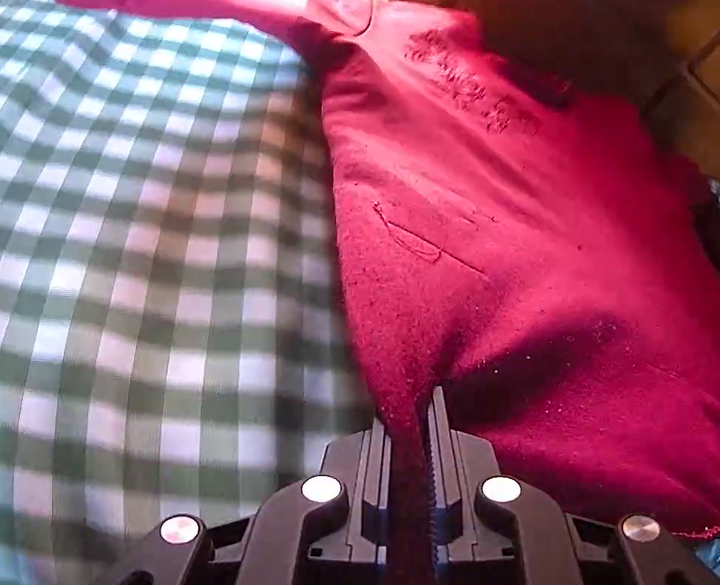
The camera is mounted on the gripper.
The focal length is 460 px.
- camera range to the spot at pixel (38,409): 12.4 cm.
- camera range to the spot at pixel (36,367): 13.0 cm.
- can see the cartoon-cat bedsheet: NO.
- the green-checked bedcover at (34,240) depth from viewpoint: 15.3 cm.
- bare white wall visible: NO.
